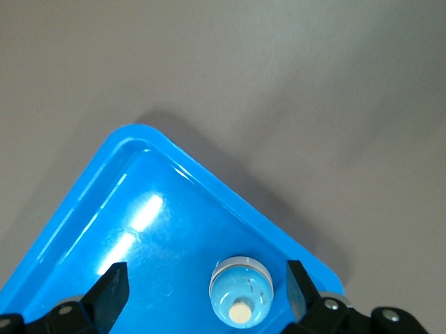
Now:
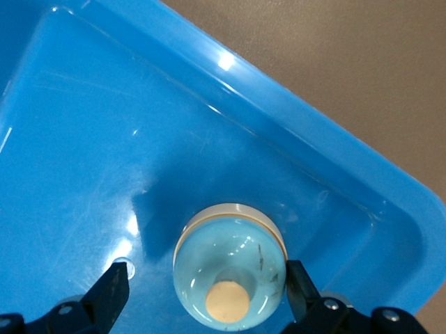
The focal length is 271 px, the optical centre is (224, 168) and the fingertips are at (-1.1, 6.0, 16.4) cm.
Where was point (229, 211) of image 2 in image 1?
[243, 262]
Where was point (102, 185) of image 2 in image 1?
[165, 244]
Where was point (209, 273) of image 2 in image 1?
[231, 297]
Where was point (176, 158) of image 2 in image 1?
[209, 234]
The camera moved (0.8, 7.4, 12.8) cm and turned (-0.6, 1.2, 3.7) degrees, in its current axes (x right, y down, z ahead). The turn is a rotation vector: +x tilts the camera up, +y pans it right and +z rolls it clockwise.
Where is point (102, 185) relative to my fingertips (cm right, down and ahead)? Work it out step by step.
Match in image 1: (165, 244)
Lens distortion: small
With the camera's turn undone = (165, 244) rotated by (0.6, -1.2, -3.7) degrees = (164, 245)
Parallax in x = 164 − 102 = 62 px
Pixels from centre = 164 − 224 = -60 px
Depth = (focal length × move right − pixels from centre × move ahead) ÷ parallax = (271 × 0.8 − (-60) × 12.8) ÷ 62 = (216.8 − (-768)) ÷ 62 = 984.8 ÷ 62 = 15.9 cm
Right of the camera = (x − centre x) × depth ÷ focal length = (102 − 224) × 15.9 ÷ 271 = -7.2 cm
Down from the camera = (y − centre y) × depth ÷ focal length = (185 − 168) × 15.9 ÷ 271 = 1.0 cm
Offset = (right, down, depth) − fingertips = (-7.2, 1.0, 15.9) − (-1.1, 6.0, 16.4) = (-6.1, -5.0, -0.5) cm
Would closing now pinch that exact spot? no
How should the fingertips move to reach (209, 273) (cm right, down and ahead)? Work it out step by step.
Match in image 1: (231, 297)
Lens distortion: too large to triangulate
Depth ≈ 12.7 cm
Right of the camera = (x − centre x) × depth ÷ focal length = (209 − 224) × 12.7 ÷ 271 = -0.7 cm
Down from the camera = (y − centre y) × depth ÷ focal length = (273 − 168) × 12.7 ÷ 271 = 4.9 cm
Offset = (right, down, depth) − fingertips = (-0.7, 4.9, 12.7) − (-1.1, 6.0, 16.4) = (0.4, -1.1, -3.7) cm
Would closing now pinch that exact spot? maybe
